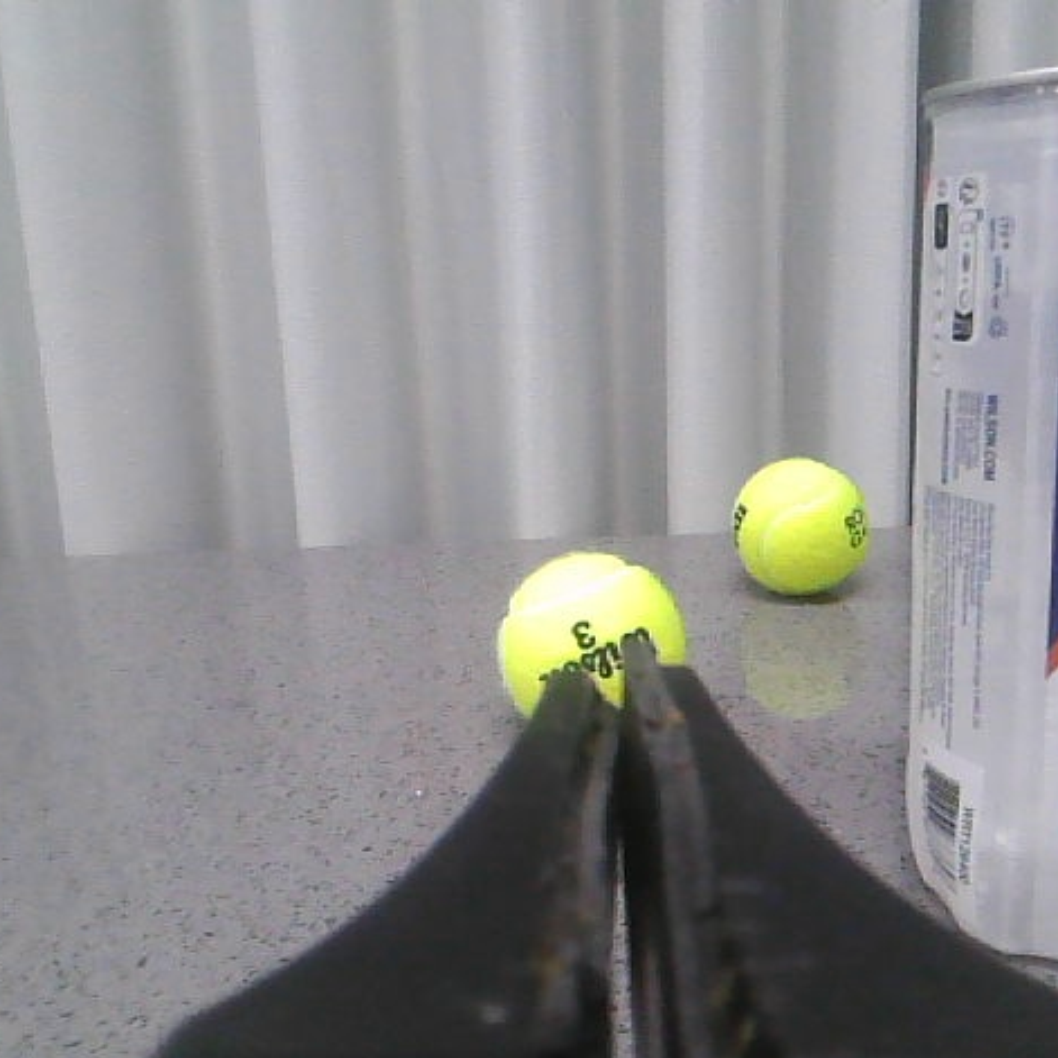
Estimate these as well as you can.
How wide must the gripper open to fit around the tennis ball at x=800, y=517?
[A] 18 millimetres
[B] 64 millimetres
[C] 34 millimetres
B
